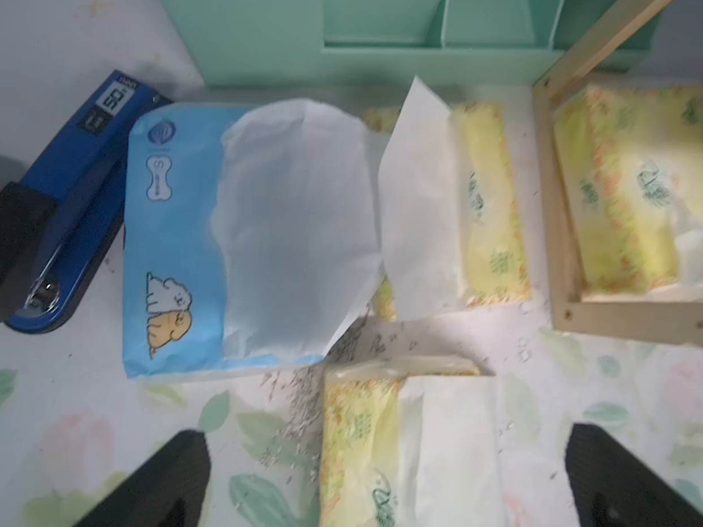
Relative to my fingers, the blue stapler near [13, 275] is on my left.
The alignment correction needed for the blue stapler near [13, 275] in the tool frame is 0.185m to the left and 0.021m down.
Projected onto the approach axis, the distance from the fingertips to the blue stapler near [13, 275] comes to 0.095m.
